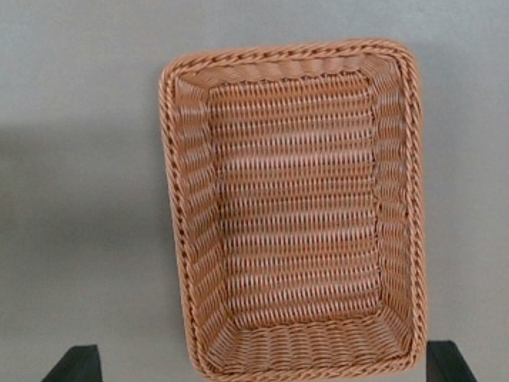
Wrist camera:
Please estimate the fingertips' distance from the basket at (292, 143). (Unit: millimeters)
428 millimeters

